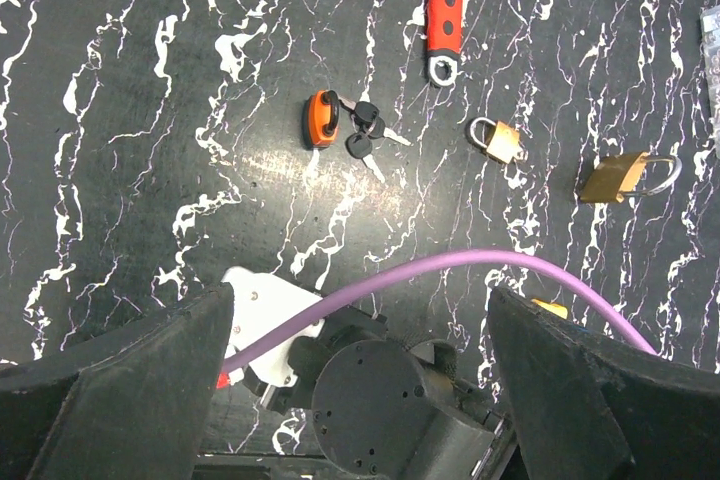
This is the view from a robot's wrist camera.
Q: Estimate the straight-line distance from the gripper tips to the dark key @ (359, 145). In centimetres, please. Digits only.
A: 28.6
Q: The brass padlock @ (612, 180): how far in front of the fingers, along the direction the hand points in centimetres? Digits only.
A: 28.1
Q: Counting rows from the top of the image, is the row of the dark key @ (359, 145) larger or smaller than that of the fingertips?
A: smaller
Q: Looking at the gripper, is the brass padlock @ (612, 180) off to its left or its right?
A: right
